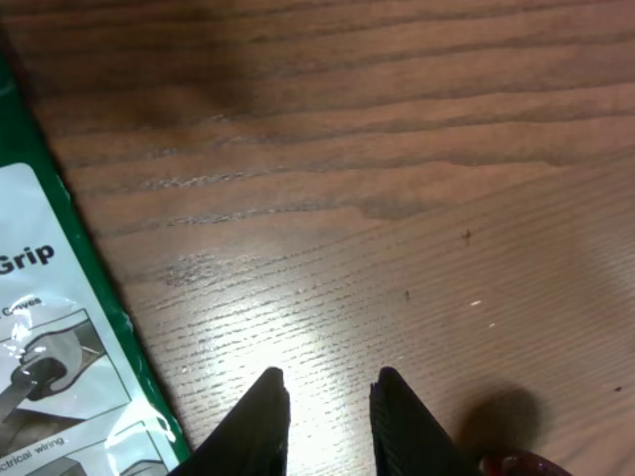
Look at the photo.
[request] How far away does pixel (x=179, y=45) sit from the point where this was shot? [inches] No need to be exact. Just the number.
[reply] 5
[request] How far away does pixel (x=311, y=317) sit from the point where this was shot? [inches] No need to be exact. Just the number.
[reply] 7
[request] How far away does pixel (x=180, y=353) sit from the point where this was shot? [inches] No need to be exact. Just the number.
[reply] 7
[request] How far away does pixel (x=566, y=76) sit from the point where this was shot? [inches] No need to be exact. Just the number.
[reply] 7
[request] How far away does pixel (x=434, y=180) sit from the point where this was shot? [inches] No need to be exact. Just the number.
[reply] 7
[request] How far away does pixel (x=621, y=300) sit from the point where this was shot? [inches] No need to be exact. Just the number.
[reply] 9
